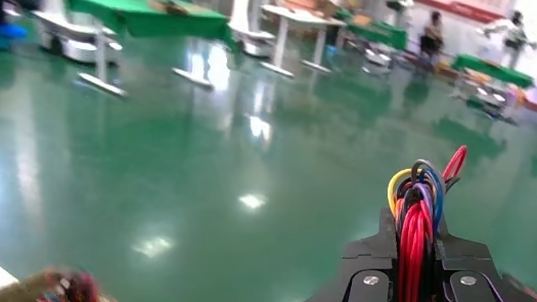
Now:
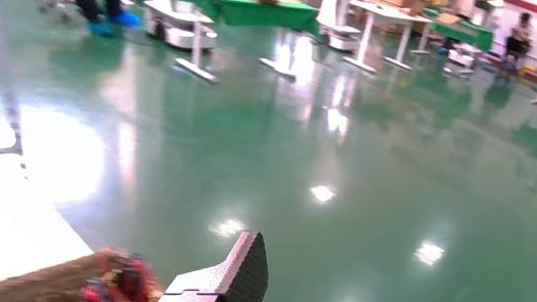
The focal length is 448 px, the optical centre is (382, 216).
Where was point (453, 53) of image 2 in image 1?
[370, 54]
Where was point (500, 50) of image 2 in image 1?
[415, 48]
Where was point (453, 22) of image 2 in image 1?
[367, 23]
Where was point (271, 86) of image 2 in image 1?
[187, 97]
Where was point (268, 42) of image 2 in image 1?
[179, 51]
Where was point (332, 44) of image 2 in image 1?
[248, 50]
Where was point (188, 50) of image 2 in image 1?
[91, 64]
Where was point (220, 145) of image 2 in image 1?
[139, 161]
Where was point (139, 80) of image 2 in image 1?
[36, 98]
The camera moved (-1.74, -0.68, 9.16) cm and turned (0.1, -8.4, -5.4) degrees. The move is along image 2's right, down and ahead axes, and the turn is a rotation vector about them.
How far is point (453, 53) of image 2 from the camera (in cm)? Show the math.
Match in image 1: (370, 54)
Lens distortion: small
Corrected for the turn = (370, 54) rotated by (-0.1, 8.4, 5.4) degrees = (451, 56)
Disparity in y = 56 - 53 = 3 px, too small to triangulate
Depth: about 624.3 cm
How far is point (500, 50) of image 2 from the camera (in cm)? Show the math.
Match in image 1: (415, 48)
Lens distortion: small
Corrected for the turn = (415, 48) rotated by (-0.1, 8.4, 5.4) degrees = (498, 52)
Disparity in x = 498 - 500 = -2 px, too small to triangulate
Depth: about 655.8 cm
